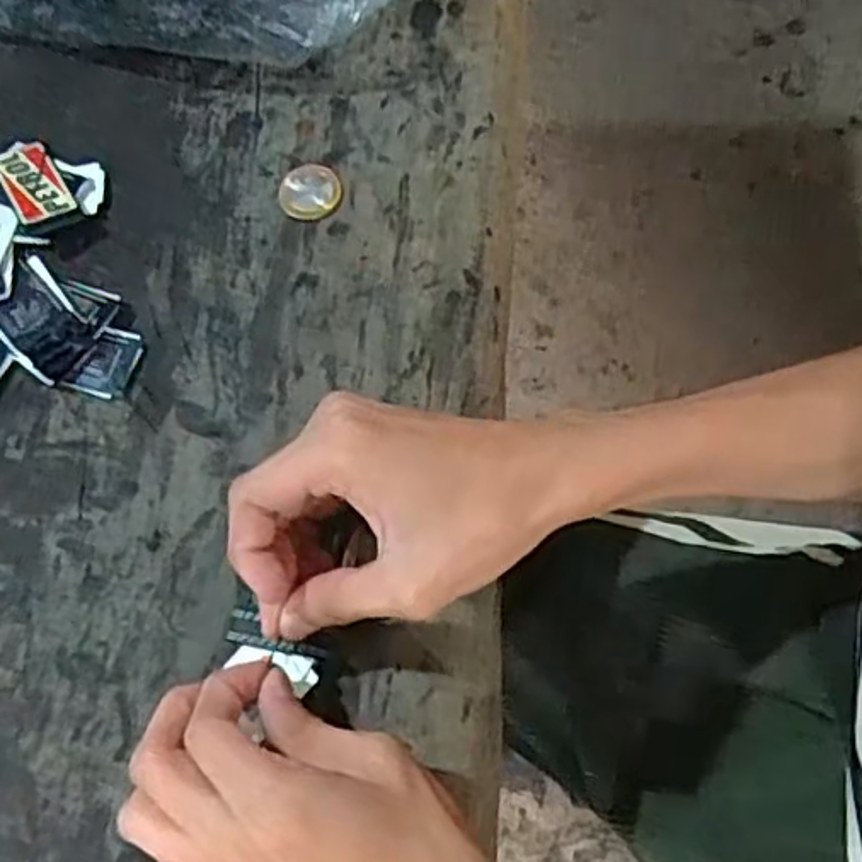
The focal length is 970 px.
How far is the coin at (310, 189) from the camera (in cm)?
45.5
